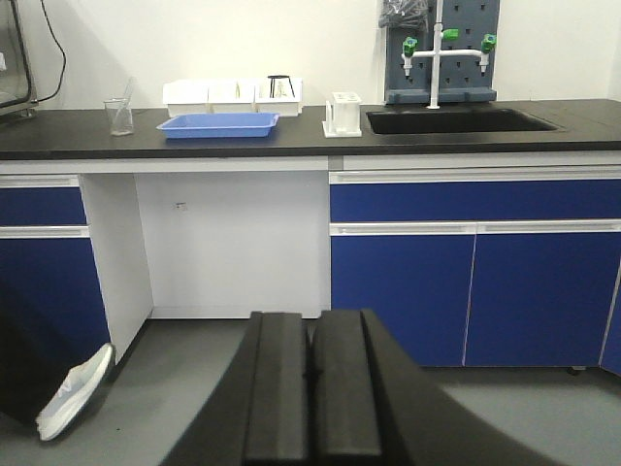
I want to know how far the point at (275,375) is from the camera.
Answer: 88 mm.
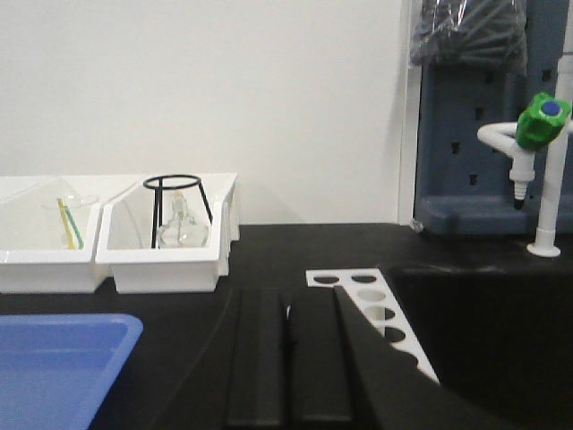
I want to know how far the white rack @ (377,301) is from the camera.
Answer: 374 mm.
